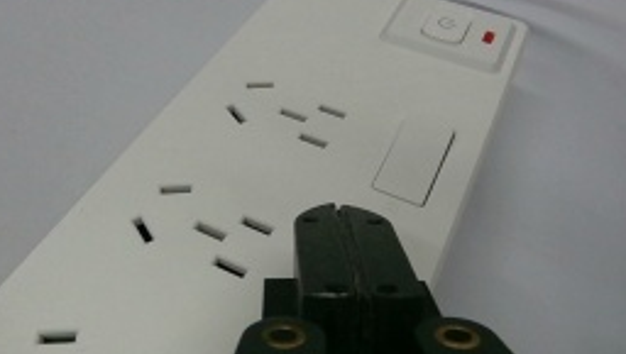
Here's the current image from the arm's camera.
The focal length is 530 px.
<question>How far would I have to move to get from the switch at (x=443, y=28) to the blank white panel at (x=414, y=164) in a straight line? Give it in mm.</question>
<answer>58 millimetres.</answer>
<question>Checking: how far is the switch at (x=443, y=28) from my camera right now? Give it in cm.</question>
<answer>17.4 centimetres.</answer>
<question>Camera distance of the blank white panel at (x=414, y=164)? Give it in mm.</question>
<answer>138 millimetres.</answer>
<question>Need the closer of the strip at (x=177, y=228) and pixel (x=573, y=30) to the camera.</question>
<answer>The strip at (x=177, y=228).</answer>
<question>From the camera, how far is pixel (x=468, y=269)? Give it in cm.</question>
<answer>14.8 centimetres.</answer>
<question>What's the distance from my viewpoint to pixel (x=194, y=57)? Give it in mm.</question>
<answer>201 millimetres.</answer>
